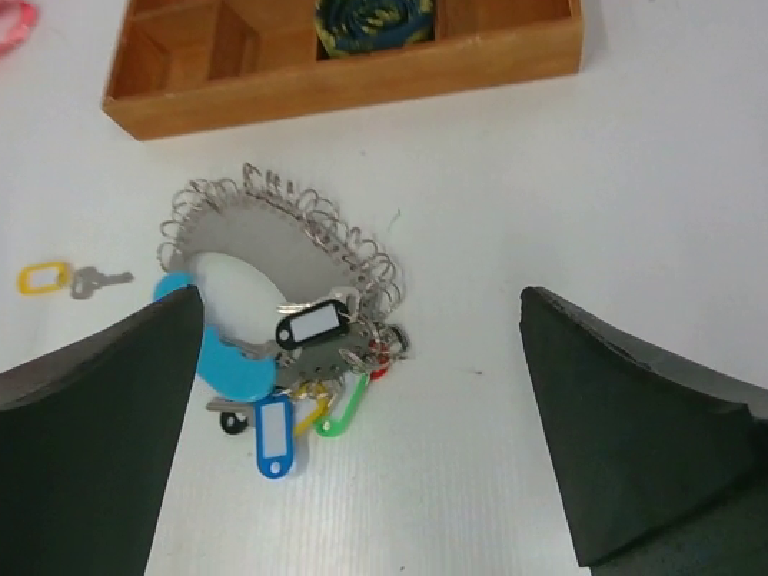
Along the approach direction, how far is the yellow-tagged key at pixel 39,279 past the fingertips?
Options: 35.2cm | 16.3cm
16.3cm
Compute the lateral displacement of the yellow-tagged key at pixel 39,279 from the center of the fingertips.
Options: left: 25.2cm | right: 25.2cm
left: 25.2cm
